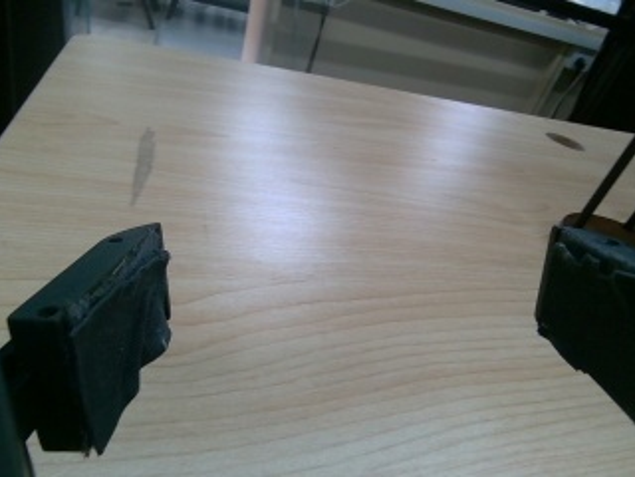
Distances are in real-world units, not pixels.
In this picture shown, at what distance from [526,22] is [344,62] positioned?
68.6 centimetres

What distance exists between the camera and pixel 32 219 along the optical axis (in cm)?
18.8

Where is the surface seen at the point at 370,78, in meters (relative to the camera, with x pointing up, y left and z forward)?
(0.607, -0.199, 1.639)

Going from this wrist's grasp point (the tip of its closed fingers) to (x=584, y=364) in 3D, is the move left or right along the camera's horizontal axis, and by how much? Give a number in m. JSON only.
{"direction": "right", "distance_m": 0.045}

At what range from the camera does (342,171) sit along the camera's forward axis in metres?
0.31

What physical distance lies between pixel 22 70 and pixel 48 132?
1137 millimetres

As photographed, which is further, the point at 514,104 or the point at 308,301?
the point at 514,104

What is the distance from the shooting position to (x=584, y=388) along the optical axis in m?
0.19

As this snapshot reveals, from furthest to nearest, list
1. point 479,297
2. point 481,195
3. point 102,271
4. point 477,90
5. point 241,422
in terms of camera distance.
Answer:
1. point 477,90
2. point 481,195
3. point 479,297
4. point 241,422
5. point 102,271

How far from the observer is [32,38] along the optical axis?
3.658 ft

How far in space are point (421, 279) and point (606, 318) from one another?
14.6 cm

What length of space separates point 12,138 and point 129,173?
0.07 meters

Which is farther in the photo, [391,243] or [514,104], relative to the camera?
[514,104]

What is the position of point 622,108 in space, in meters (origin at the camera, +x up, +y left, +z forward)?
(0.433, -1.013, 1.441)

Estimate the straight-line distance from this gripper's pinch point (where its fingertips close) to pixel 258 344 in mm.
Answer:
72

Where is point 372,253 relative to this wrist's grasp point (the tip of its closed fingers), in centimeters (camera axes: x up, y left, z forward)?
(-0.6, -2.2, 12.1)

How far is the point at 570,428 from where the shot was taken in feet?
0.56

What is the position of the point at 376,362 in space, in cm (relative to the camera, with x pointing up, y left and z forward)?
(-4.9, -2.3, 17.2)

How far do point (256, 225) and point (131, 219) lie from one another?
6.1 cm

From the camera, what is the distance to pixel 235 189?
25.0 centimetres

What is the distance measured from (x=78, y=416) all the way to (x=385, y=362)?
0.13m

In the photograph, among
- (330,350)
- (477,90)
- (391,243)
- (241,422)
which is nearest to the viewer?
(241,422)

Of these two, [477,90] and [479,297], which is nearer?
[479,297]

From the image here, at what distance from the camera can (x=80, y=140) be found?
0.25 m

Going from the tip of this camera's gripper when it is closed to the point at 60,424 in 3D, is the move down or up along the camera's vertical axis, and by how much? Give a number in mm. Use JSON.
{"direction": "down", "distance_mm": 26}

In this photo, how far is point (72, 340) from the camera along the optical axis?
6.0 cm

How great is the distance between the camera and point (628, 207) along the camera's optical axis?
1.290 feet
